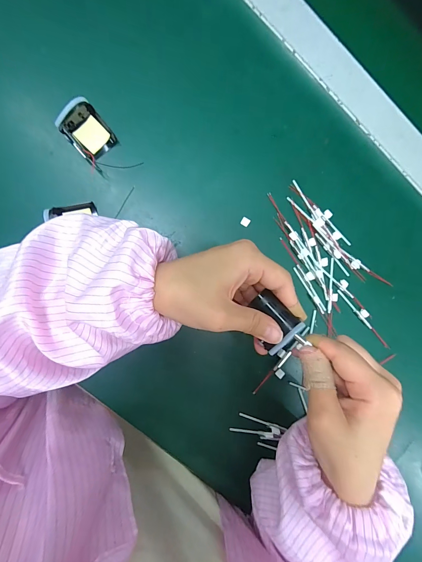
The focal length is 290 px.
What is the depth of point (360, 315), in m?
0.32
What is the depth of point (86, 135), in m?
0.26
